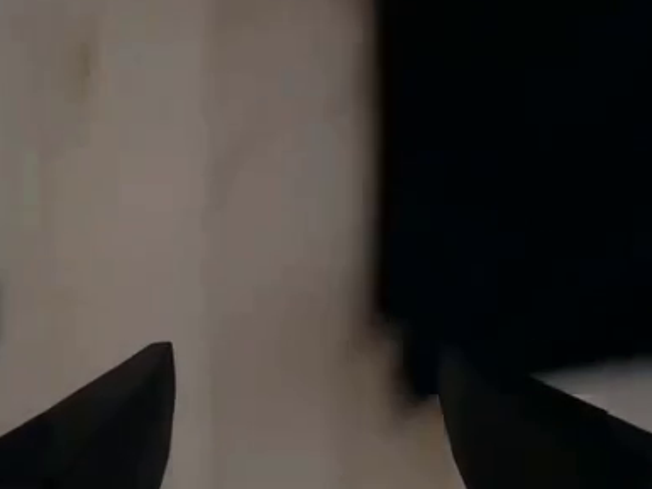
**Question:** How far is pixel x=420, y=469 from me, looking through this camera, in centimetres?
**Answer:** 18.9 cm

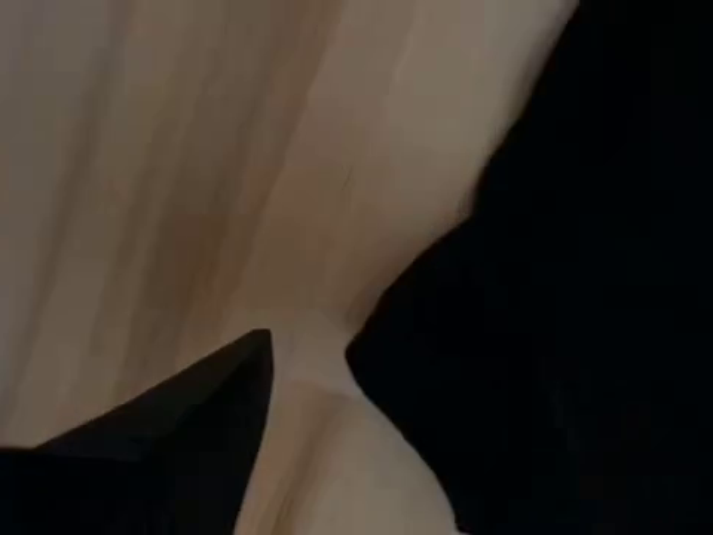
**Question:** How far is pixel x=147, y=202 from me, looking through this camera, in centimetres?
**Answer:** 13.0 cm

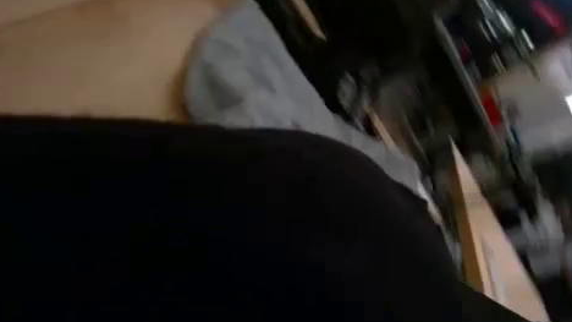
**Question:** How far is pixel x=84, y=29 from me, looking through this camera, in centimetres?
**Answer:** 22.7 cm

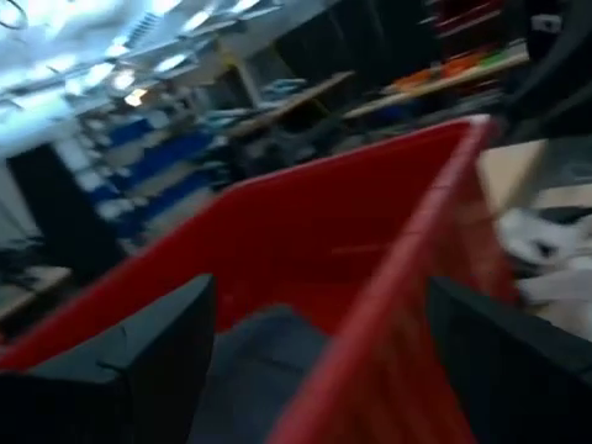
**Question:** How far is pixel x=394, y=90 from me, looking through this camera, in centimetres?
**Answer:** 300.1 cm

